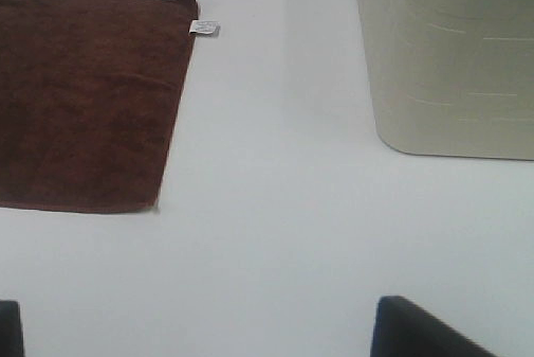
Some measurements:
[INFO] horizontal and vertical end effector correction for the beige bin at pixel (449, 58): right by 19 cm, up by 3 cm
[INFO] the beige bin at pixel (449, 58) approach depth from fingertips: 29 cm
